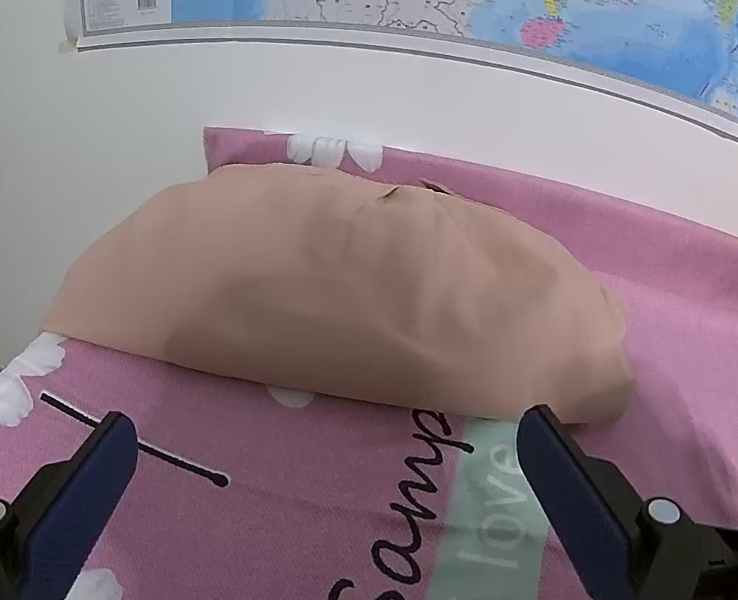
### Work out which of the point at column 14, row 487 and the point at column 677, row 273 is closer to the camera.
The point at column 14, row 487.

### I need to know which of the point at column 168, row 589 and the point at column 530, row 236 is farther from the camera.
The point at column 530, row 236.

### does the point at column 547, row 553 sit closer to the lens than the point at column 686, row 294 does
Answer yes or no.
Yes.

